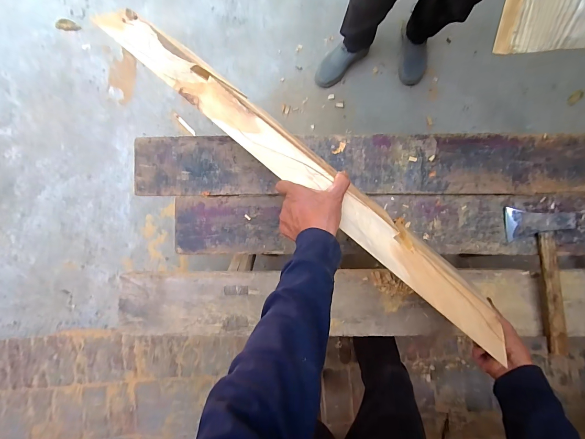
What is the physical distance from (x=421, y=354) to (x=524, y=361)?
873 millimetres

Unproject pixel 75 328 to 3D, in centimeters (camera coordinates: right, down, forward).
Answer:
(-94.8, 48.0, 136.2)

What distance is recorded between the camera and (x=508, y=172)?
0.715m

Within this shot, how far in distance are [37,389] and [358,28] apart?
203.3cm

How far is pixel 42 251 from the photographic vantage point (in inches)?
55.38

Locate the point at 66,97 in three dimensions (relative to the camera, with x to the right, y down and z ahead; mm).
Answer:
(-1029, -556, 1422)

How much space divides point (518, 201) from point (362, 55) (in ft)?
3.016

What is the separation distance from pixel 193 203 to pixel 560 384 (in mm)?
1660

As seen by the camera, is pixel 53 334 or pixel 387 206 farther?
pixel 53 334

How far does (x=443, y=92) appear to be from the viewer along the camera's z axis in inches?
51.06

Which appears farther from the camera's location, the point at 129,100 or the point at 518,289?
the point at 129,100

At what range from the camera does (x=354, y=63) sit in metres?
1.300

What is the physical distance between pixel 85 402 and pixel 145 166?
4.012 feet

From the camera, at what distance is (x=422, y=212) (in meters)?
0.721

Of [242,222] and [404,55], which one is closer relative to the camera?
[242,222]

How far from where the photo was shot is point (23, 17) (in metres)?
1.513

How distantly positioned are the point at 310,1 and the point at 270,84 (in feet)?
1.395

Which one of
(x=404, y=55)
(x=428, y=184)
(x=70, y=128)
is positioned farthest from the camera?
(x=70, y=128)

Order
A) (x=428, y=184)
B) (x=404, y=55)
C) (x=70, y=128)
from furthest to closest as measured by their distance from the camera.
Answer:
(x=70, y=128) > (x=404, y=55) > (x=428, y=184)

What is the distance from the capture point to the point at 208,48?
1373mm

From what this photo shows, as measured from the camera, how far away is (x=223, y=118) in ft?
1.665

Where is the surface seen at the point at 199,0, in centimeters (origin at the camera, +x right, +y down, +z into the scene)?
(-42.8, -101.7, 141.3)

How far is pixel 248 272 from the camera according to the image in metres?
0.793
